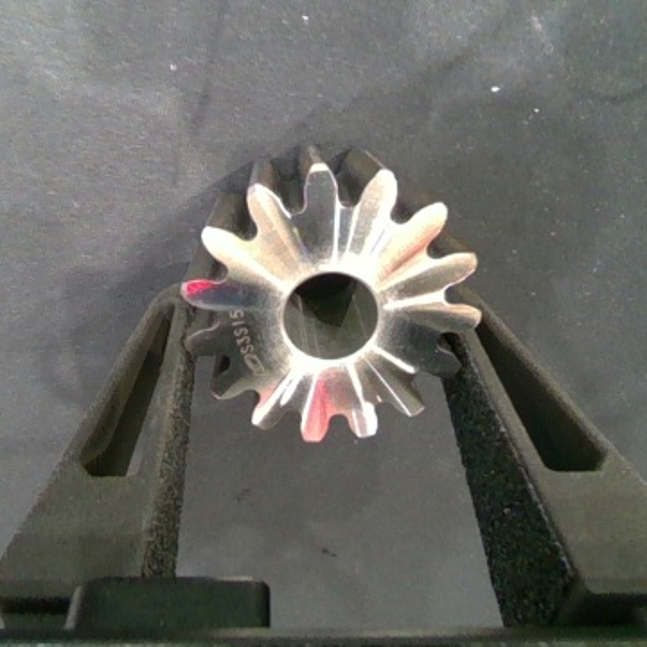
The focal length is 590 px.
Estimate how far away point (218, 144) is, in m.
0.118
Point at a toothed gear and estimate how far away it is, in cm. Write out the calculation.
Position in the image: (336, 243)
Endpoints: (235, 232), (427, 371)
Apparent span = √((427 − 235)² + (371 − 232)²) = 237 px
Real span ≈ 4.1 cm
Distance = focal length × real span / apparent span = 590 × 4.1 / 237 = 10.2 cm
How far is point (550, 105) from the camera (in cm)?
11.2
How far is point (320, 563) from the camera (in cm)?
17.6
